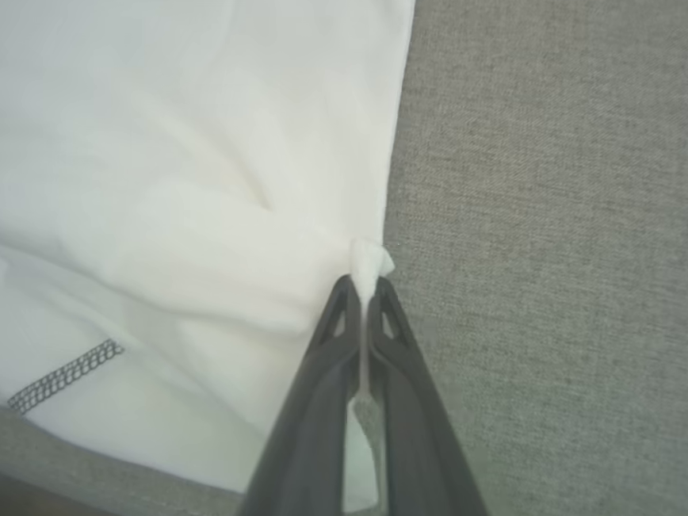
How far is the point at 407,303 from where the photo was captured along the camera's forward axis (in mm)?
129

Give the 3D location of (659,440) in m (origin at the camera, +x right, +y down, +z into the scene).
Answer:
(0.096, 0.055, 0.116)

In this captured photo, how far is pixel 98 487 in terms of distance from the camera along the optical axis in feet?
0.469

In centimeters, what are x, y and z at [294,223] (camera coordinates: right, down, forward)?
(-1.6, -1.1, 12.9)

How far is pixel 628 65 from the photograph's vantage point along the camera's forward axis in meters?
0.139

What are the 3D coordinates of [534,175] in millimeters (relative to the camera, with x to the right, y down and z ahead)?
(65, -28, 132)

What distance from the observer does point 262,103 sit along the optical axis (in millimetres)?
142

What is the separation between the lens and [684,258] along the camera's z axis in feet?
0.403

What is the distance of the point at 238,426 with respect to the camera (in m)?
0.125

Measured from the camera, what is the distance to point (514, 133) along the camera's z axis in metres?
0.136

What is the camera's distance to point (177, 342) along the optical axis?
12.7 cm

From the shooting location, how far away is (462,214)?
0.132 meters

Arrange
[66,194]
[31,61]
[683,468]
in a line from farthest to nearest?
[31,61] → [66,194] → [683,468]

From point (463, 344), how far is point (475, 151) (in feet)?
0.217

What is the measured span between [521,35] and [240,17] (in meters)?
0.109

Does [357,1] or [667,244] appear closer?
[667,244]

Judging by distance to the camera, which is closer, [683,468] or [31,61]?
[683,468]

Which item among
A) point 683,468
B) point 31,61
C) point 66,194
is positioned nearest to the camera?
point 683,468

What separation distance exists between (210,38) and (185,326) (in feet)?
0.365

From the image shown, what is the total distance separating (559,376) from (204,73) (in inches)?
6.43

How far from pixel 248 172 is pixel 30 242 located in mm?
80

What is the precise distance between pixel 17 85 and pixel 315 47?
12.2 centimetres

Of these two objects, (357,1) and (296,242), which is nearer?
(296,242)
